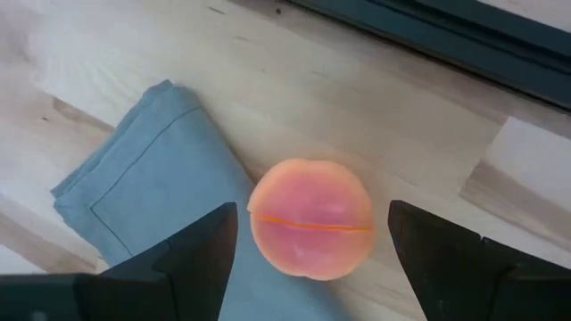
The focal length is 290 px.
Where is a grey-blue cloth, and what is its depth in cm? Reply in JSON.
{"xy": [163, 173], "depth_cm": 15.2}
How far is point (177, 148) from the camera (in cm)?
14.5
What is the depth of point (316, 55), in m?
0.13
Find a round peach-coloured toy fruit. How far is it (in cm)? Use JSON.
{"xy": [310, 201], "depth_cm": 11.0}
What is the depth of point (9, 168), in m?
0.20
